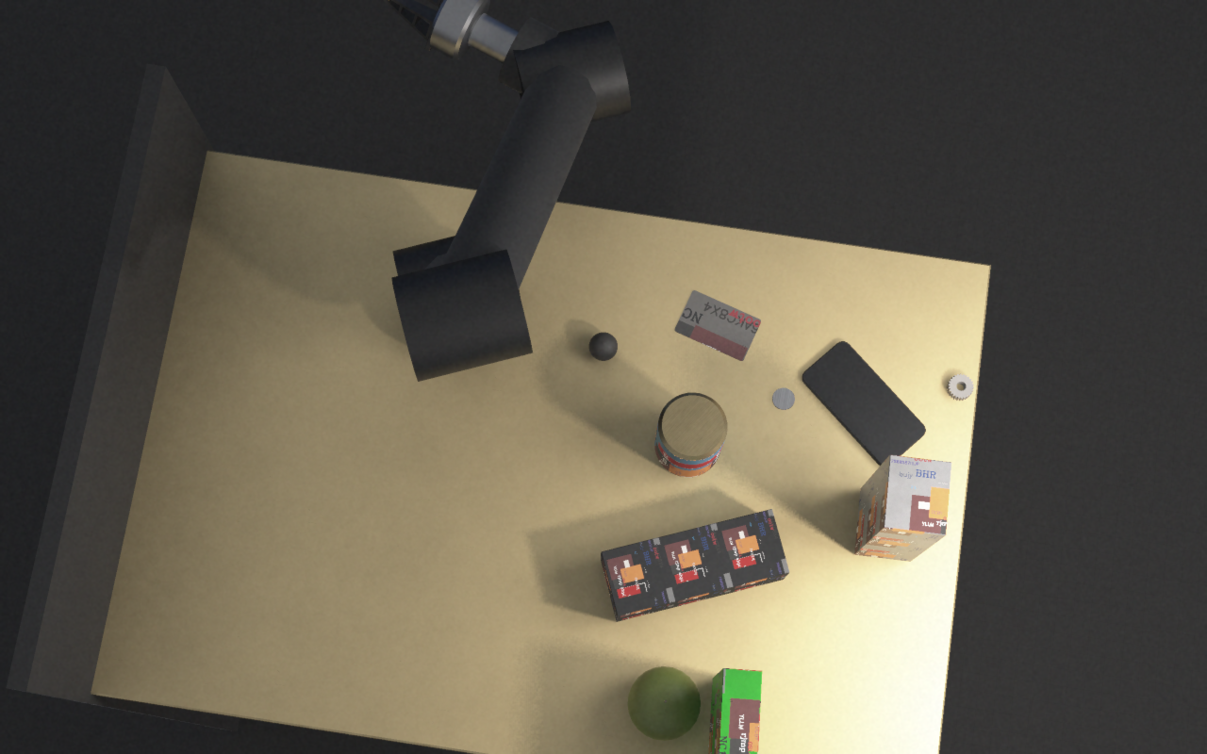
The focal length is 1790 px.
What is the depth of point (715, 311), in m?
2.040
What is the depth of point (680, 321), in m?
2.037
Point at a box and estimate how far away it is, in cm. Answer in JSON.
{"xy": [694, 565], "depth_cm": 190.7}
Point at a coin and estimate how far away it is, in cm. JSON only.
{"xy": [783, 399], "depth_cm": 201.6}
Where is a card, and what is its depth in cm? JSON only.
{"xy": [718, 325], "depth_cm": 203.6}
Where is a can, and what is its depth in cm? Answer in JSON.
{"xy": [690, 434], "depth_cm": 189.5}
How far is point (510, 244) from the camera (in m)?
1.746
